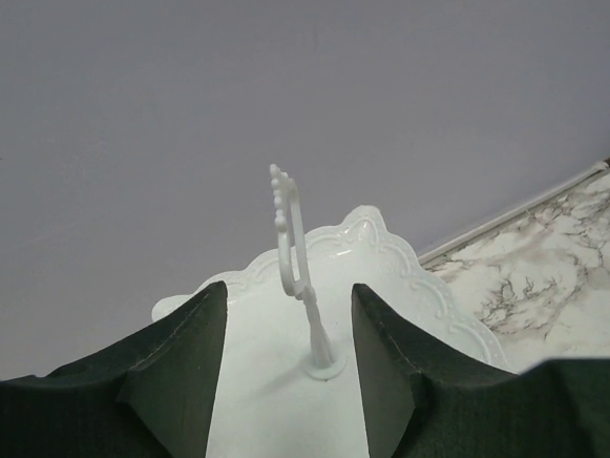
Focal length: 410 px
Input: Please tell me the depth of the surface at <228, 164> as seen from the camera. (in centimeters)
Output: about 37.3cm
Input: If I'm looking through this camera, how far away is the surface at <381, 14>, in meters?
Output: about 0.360m
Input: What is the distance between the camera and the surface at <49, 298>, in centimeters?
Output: about 36.7cm
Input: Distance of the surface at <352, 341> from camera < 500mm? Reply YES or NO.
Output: YES
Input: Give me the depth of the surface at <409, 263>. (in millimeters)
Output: about 228mm
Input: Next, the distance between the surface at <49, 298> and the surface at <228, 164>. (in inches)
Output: about 7.9in
